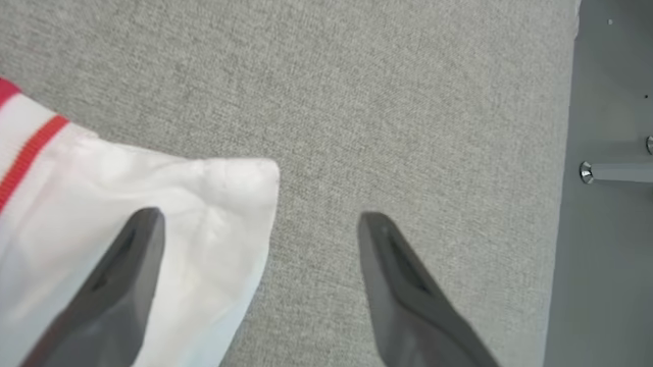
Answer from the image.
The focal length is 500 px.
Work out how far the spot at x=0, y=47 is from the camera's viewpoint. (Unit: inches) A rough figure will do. About 4 in
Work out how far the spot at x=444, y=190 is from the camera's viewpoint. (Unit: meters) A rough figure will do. About 0.20 m
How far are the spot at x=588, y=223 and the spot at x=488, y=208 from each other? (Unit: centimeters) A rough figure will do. About 82 cm
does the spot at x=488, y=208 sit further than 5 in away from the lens Yep
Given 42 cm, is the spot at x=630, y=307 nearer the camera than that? Nope
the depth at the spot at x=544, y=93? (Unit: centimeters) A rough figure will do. About 26 cm
